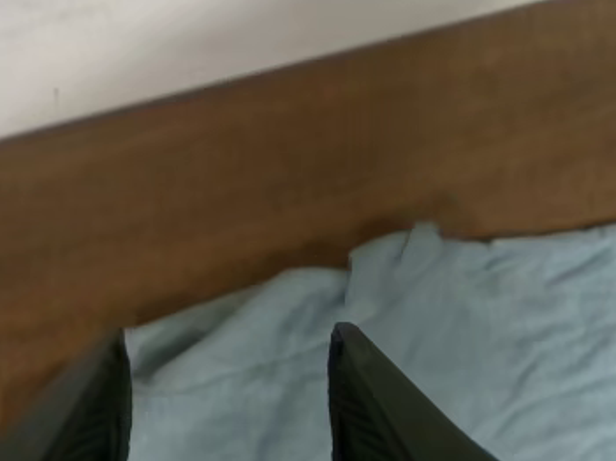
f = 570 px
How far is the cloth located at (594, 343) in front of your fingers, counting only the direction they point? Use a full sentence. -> Projected onto the approach axis, the distance from the fingertips to the cloth located at (594, 343) comes to 15 centimetres.
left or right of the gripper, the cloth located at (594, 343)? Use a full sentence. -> From the hand's current position, the cloth located at (594, 343) is to the right.
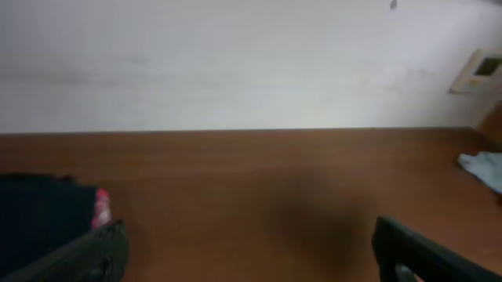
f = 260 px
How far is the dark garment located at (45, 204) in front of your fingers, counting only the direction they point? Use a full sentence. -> Projected onto the approach axis, the distance from the fingertips to the dark garment located at (45, 204) comes to 18 centimetres.
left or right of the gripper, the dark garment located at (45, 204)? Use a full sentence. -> From the hand's current position, the dark garment located at (45, 204) is to the left.
